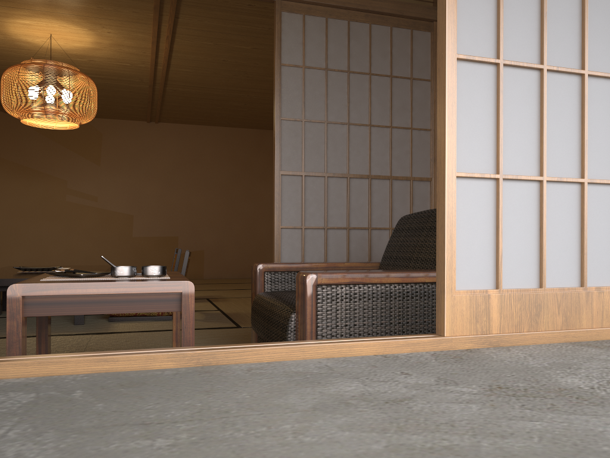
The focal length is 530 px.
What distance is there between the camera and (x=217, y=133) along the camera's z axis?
867 cm

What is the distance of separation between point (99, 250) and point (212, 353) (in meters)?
7.65

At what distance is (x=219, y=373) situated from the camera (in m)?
1.02

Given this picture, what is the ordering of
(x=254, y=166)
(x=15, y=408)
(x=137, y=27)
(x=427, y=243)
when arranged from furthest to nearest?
(x=254, y=166) > (x=137, y=27) > (x=427, y=243) > (x=15, y=408)

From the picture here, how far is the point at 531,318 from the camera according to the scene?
1.33 m

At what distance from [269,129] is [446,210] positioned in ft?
25.8

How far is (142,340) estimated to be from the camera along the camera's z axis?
3.31 metres

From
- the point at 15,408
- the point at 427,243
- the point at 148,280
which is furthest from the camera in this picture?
the point at 427,243

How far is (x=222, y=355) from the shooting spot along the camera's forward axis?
3.59 ft

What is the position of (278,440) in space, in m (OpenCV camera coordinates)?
(-0.03, 0.26, 0.68)

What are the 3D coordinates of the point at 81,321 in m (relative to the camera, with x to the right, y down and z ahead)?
(-1.66, 0.60, 3.91)

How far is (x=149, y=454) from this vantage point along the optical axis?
24.8 inches

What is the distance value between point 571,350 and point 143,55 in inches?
203

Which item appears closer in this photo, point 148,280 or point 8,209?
point 148,280

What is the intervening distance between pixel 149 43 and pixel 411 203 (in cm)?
329

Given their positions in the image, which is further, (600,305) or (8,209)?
(8,209)

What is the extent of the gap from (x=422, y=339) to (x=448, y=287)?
0.14 m

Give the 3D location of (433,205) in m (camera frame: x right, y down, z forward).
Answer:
(0.77, -0.20, 3.14)

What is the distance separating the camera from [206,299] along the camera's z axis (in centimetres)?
562

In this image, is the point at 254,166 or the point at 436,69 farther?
the point at 254,166

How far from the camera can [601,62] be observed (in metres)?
3.69

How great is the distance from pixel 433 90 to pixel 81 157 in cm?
645

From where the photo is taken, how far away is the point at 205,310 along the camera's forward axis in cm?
475
